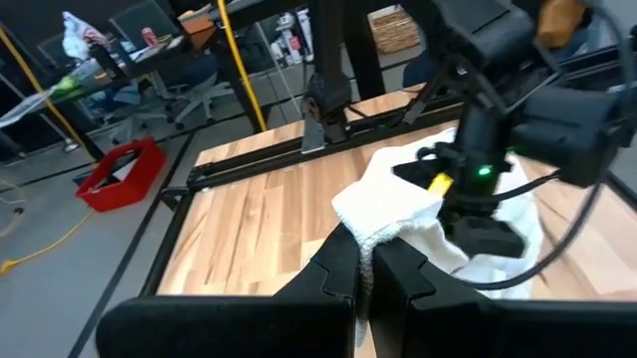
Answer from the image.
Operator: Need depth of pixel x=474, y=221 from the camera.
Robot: 288 mm.
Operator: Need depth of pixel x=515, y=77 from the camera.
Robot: 280 mm.
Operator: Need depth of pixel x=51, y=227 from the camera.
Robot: 2508 mm.
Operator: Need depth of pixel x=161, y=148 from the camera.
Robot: 2902 mm.
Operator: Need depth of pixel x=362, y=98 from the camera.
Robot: 1041 mm.
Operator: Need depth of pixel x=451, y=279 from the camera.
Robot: 65 mm.
